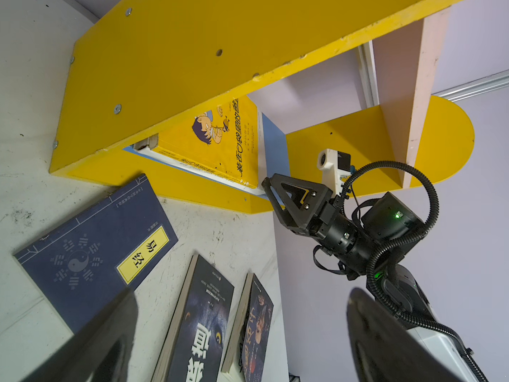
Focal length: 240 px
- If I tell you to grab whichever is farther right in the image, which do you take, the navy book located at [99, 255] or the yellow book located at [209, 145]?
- the yellow book
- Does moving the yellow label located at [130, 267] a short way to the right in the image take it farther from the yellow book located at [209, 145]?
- no
